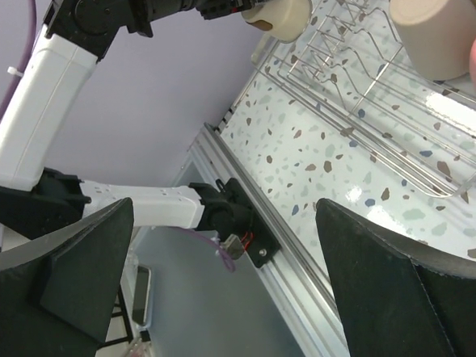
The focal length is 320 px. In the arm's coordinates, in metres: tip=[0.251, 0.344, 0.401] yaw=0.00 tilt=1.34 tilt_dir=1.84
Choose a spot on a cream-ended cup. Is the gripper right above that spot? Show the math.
Cream-ended cup: pixel (435, 18)
Going straight down, the gripper lands at: (455, 251)
Error right in the image: about 0.067 m, after correcting for the viewing angle (in raw pixels, the point is left of the landing spot)
Error up in the image: about 0.213 m
Image right, in the arm's axes = (cos(yaw), sin(yaw)) = (cos(0.00), sin(0.00)) = (1.000, 0.000)
Image up, in the arm's axes = (-sin(yaw), cos(yaw)) = (0.000, 1.000)
Move = error right * image right + error up * image up = 0.067 * (1.000, 0.000) + 0.213 * (0.000, 1.000) = (0.067, 0.213) m
Target = tip + move = (0.251, 0.344) + (0.067, 0.213) = (0.318, 0.557) m
Length of the move = sqrt(0.067^2 + 0.213^2) = 0.223 m
Lined up (within 0.02 m)? 0.223 >= 0.02, so no
